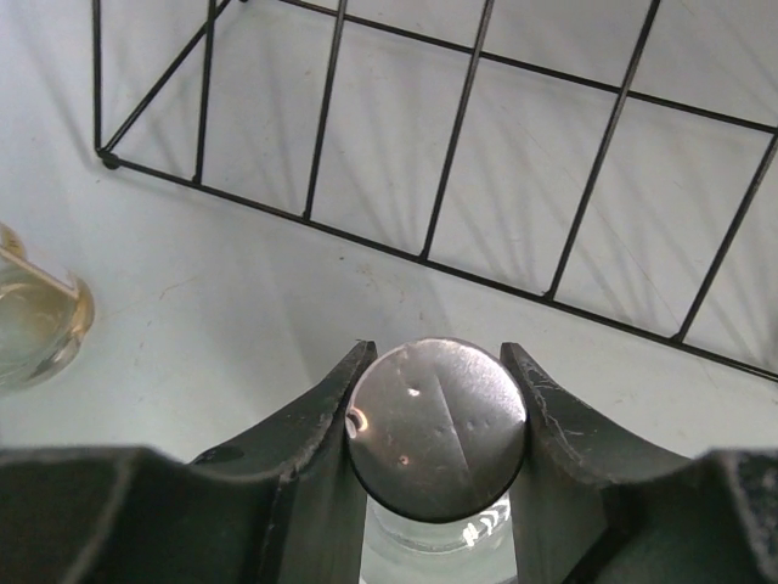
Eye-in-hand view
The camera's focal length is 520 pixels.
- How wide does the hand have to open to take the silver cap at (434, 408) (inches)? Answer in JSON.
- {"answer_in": 1.3}
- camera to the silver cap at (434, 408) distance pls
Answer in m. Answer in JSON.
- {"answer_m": 0.094}
